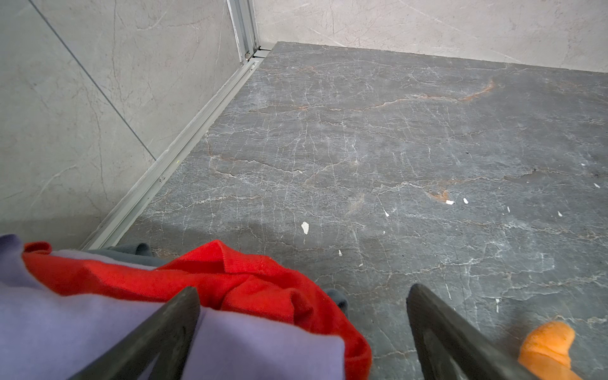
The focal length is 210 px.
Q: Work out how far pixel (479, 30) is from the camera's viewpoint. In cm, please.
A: It's 33.5 centimetres away.
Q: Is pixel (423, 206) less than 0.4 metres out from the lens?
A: yep
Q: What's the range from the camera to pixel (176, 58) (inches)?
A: I'd say 11.4 inches.
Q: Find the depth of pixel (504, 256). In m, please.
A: 0.162 metres.
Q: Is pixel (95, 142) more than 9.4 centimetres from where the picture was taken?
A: yep
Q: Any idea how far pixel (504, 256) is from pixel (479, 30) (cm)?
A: The distance is about 35.0 centimetres.
